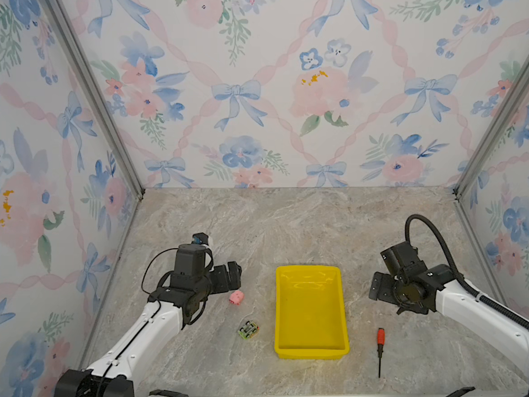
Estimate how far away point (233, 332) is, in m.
0.90
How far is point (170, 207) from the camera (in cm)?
118.0
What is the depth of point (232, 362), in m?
0.85
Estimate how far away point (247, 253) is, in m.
1.06
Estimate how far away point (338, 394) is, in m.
0.81
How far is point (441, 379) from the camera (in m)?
0.83
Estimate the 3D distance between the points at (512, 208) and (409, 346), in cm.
51.9
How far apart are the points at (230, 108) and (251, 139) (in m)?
0.12
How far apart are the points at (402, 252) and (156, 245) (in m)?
0.76
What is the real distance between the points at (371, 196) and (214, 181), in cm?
57.6
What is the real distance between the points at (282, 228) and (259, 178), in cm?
22.4
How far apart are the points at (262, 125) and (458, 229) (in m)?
0.73
